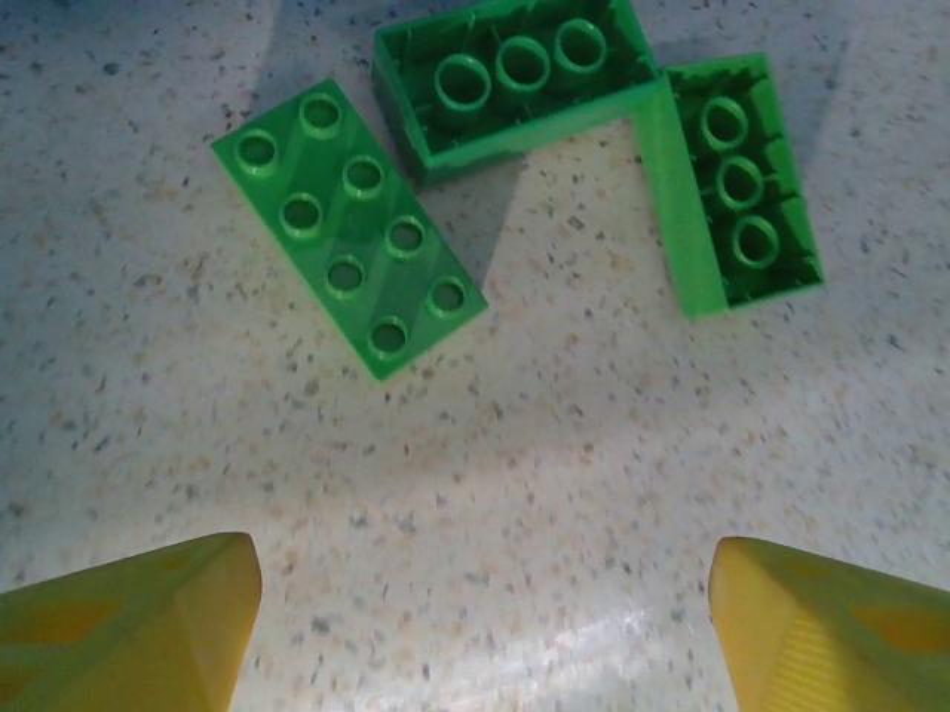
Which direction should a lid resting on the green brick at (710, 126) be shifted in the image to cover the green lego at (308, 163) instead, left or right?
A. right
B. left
B. left
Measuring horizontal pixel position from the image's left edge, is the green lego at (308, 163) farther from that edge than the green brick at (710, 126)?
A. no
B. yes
A. no
